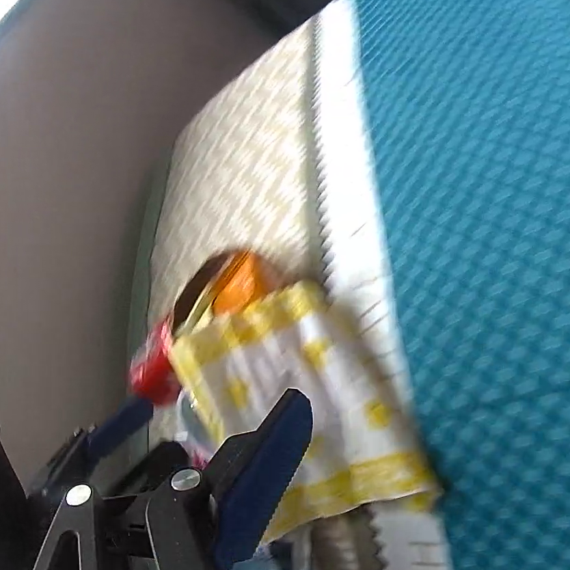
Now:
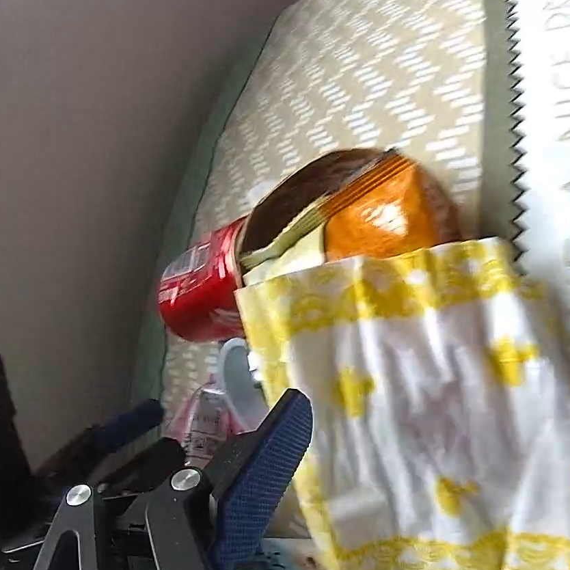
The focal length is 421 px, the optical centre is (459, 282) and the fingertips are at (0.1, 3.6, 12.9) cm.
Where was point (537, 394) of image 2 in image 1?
[331, 370]
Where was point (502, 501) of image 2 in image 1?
[337, 445]
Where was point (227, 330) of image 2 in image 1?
[178, 389]
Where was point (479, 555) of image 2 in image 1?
[338, 486]
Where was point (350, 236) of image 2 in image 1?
[227, 301]
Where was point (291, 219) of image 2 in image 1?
[195, 302]
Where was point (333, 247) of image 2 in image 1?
[218, 310]
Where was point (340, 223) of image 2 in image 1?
[222, 296]
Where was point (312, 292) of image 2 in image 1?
[206, 339]
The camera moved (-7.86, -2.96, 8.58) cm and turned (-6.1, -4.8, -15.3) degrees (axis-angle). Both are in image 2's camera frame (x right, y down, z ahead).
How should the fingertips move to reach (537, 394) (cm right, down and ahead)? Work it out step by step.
Match in image 1: (331, 370)
Lens distortion: small
With the camera's turn undone = (331, 370) rotated by (6.1, 4.8, 15.3) degrees = (358, 292)
Parallax in x = 358 - 537 = -179 px
Pixels from centre = 358 - 459 = -101 px
Depth = (focal length * move right - pixels from centre * move ahead) / parallax = (421 * (-7.86) - (-101) * 8.58) / (-179) = (-3309.06 - (-866.58)) / (-179) = -2442.48 / (-179) = 13.6 cm
Right of the camera: about 2.6 cm
Down from the camera: about 3.8 cm
Offset = (right, down, depth) - fingertips = (2.6, 3.8, 13.6) - (0.1, 3.6, 12.9) = (2.5, 0.2, 0.7) cm
Would closing now pinch that exact spot? maybe
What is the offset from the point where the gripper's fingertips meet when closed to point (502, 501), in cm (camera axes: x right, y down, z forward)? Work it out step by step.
Match in image 1: (337, 445)
Lens distortion: too large to triangulate
Estimated depth: about 13.1 cm
Right of the camera: about 1.5 cm
Down from the camera: about 7.6 cm
Offset = (right, down, depth) - fingertips = (1.5, 7.6, 13.1) - (0.1, 3.6, 12.9) = (1.4, 4.0, 0.2) cm
Would closing now pinch that exact spot? no
